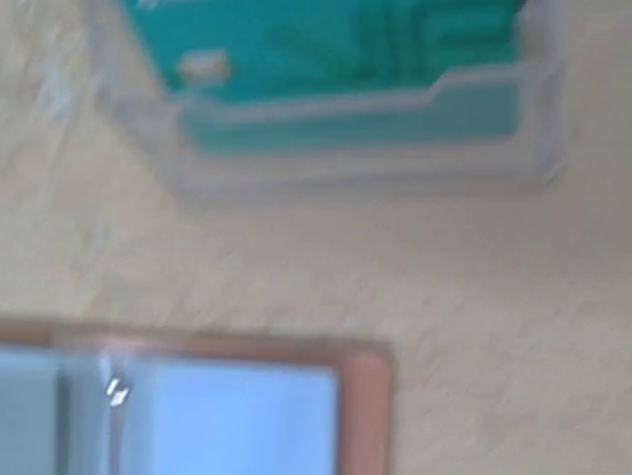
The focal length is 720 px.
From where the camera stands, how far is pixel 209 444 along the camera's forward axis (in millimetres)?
198

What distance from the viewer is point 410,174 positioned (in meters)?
0.198

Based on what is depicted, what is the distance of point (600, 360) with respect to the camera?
0.181 m

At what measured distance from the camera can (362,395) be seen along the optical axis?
7.73 inches

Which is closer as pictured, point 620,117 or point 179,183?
point 620,117

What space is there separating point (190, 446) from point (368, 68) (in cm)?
11.2

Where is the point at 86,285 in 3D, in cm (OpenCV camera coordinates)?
(-6.8, 1.5, 22.1)

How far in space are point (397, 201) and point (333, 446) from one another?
6.8 centimetres

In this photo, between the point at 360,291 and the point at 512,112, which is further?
the point at 360,291

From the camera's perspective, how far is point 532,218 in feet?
0.618

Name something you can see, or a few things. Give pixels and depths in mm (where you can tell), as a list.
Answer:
- clear stand [342, 168]
- credit cards [342, 30]: 168 mm

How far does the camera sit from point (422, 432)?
19.2 cm

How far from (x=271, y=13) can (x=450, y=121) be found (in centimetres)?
5.2

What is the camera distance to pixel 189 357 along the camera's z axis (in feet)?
0.692

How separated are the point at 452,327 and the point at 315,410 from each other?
0.043m

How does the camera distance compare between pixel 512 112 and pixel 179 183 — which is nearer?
pixel 512 112

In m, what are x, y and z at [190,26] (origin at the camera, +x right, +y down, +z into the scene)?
(-0.029, -0.049, 0.173)

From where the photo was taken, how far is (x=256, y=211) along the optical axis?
0.209 metres
